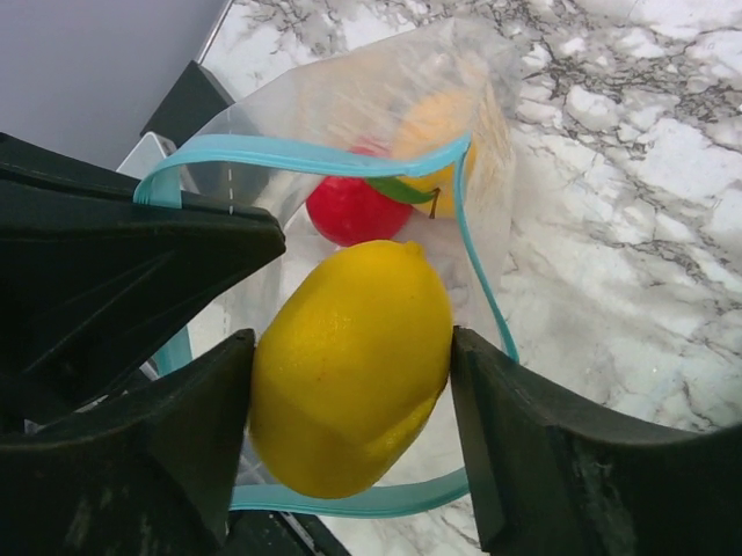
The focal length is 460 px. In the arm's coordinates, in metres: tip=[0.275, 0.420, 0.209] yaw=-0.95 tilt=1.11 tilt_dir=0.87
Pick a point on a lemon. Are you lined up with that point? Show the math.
Lemon: at (354, 353)
Going straight down, the gripper lands at: (356, 340)
Gap right in the picture ~ 0.015 m
Gap up in the picture ~ -0.005 m
Picture right, in the arm's axes = (cos(yaw), sin(yaw)) = (cos(-0.95), sin(-0.95)) = (0.582, -0.813)
Picture up, in the arm's axes = (-sin(yaw), cos(yaw)) = (0.813, 0.582)
Move = gap right * picture right + gap up * picture up = 0.015 * (0.582, -0.813) + (-0.005) * (0.813, 0.582) = (0.005, -0.015) m
Target = tip + move = (0.275, 0.420) + (0.005, -0.015) = (0.280, 0.405) m
Length of the move = sqrt(0.005**2 + (-0.015)**2) = 0.016 m
Lined up (within 0.02 m)? 0.016 < 0.02, so yes
